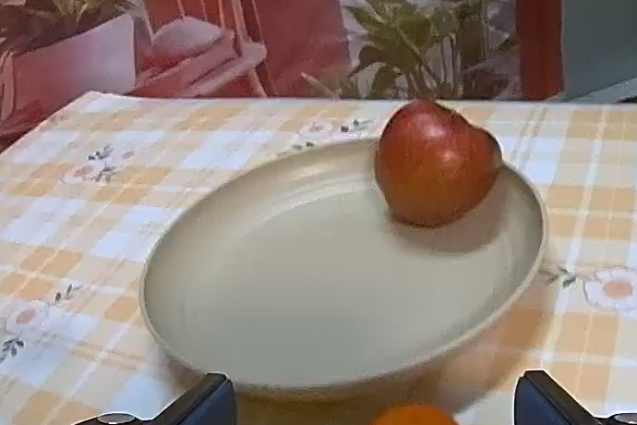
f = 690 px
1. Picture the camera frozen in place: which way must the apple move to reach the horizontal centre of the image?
Left.
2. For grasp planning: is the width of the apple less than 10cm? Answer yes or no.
Yes.
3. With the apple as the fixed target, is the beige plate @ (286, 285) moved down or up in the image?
Up.
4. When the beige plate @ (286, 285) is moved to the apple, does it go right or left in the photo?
Right.
